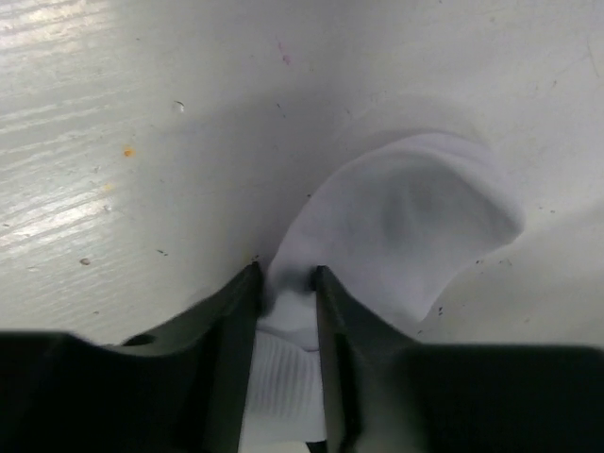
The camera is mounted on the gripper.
**point column 251, row 173 further from lens than point column 379, row 221
Yes or no?**
no

**Point column 581, row 29 — depth (millimeters)? A rough figure will do. Don't use digits.**
one hundred forty-three millimetres

**Please tell me the depth of point column 219, row 192 as seen from the camera. (Unit: millimeters) A rough figure will do. Don't use digits.**
one hundred thirty-one millimetres

